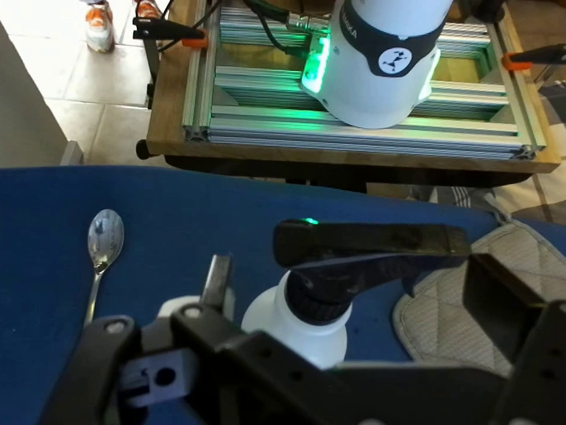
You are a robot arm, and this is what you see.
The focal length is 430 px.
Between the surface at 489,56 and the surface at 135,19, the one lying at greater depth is the surface at 489,56.
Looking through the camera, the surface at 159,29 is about 62.5 cm away.
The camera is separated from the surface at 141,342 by 10.9 cm.
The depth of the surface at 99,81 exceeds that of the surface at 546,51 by 96.1 cm.
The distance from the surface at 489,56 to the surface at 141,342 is 77.1 cm.
